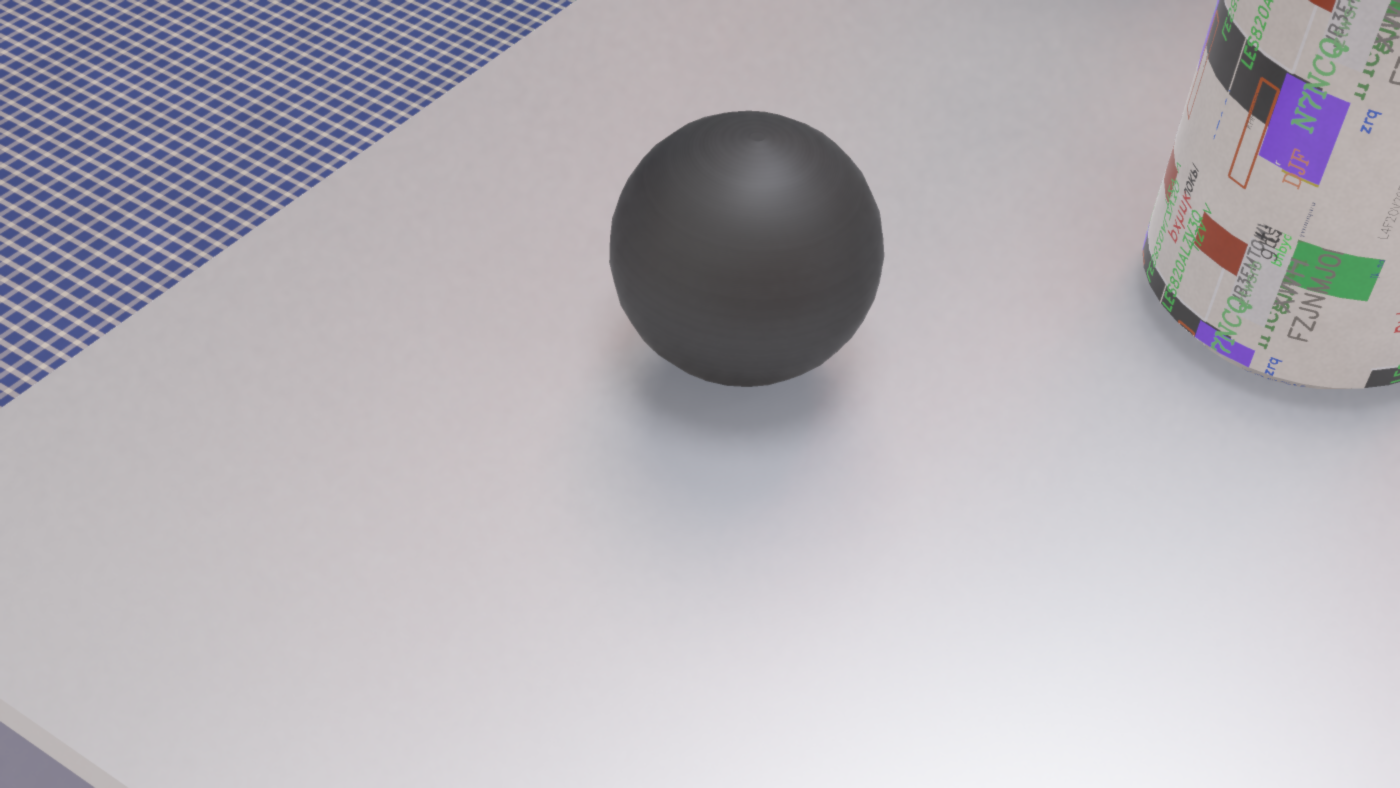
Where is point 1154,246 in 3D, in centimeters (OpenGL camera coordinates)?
(8.6, 2.8, -32.7)

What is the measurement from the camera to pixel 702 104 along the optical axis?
1.227 ft

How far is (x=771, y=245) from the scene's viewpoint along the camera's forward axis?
10.96 inches

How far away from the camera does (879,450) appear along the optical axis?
30.2 centimetres

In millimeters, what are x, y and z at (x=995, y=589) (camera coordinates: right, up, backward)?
(48, -32, -281)

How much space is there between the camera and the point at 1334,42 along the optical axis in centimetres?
27.1

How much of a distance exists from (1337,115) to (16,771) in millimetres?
230

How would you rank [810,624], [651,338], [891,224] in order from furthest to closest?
[891,224]
[651,338]
[810,624]

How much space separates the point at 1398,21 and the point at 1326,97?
1.7 centimetres

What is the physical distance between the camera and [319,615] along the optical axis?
0.27 m

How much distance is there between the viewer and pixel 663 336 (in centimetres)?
29.1

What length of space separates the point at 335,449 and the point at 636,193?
0.07 metres

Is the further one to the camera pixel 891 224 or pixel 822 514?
pixel 891 224

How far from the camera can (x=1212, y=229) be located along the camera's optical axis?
1.004 ft

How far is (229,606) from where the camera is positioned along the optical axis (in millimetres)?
270

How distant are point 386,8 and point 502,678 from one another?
59.07 inches

